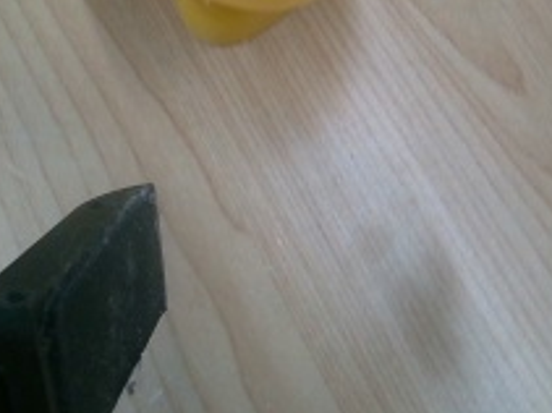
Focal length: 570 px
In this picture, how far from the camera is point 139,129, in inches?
around 6.6 in
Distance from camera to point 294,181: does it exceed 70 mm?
yes
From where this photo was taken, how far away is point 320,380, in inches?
around 6.0 in
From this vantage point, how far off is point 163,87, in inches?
around 6.6 in
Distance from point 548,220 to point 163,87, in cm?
around 11.8 cm
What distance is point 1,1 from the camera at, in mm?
around 174 mm
